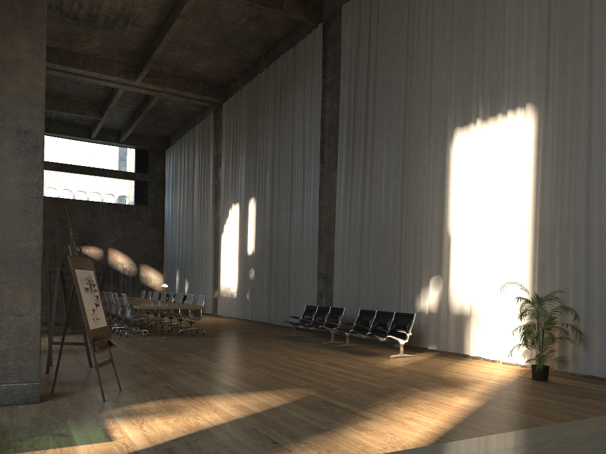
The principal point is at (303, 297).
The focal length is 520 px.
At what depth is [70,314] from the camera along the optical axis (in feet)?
24.7

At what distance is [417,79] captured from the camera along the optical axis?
11.1 metres

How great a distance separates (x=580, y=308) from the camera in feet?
25.8

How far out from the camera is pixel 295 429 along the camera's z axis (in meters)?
4.62

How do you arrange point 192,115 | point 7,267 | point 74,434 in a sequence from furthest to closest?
point 192,115 → point 7,267 → point 74,434

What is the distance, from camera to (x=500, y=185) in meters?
9.18

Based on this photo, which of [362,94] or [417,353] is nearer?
[417,353]

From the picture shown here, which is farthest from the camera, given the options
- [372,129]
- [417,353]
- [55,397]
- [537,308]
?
[372,129]

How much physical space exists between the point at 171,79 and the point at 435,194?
45.3ft

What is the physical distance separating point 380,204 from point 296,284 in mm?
4383

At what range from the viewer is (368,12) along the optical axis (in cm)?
1253

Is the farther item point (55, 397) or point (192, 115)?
point (192, 115)

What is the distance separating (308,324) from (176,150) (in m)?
18.0

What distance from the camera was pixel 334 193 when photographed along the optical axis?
46.4 ft

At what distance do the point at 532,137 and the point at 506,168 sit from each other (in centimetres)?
63

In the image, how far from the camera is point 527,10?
28.8 ft

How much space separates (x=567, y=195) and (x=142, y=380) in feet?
22.5

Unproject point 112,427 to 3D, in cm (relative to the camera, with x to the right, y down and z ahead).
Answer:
(-167, 114, 455)

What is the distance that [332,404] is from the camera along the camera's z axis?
5.68m

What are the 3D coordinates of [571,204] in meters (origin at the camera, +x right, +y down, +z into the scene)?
(4.13, -1.43, 7.99)

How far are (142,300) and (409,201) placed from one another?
9278mm

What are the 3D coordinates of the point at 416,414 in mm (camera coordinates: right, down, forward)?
(1158, 1196, 5315)

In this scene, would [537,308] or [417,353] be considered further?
[417,353]
